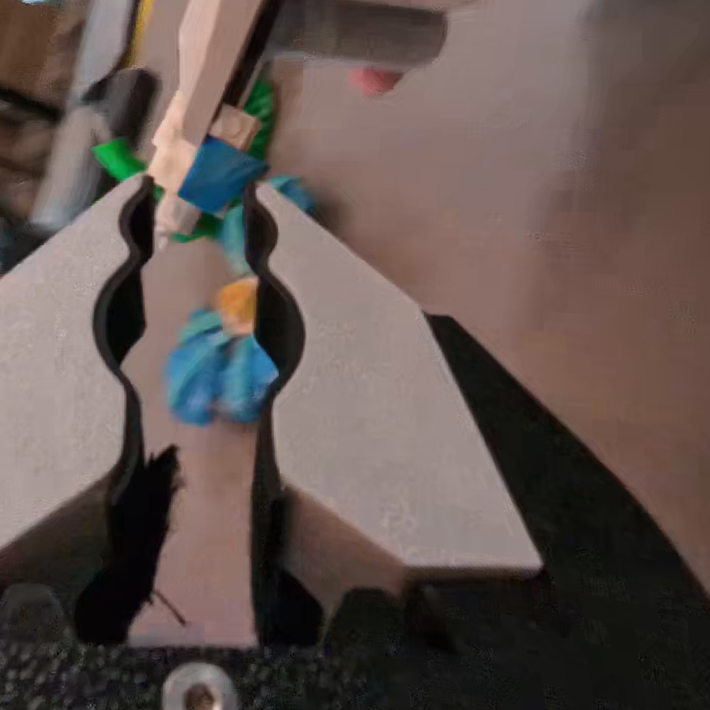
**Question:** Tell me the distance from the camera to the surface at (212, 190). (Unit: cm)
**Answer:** 14.3

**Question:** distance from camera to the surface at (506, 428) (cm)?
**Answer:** 8.7

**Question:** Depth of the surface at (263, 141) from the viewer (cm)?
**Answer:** 33.1

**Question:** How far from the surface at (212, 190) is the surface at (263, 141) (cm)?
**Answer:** 20.3

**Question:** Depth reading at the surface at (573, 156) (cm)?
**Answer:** 21.0

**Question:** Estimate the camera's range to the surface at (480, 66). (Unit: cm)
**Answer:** 24.1

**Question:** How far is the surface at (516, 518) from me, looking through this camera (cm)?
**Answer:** 7.7

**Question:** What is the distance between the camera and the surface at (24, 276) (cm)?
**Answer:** 9.1

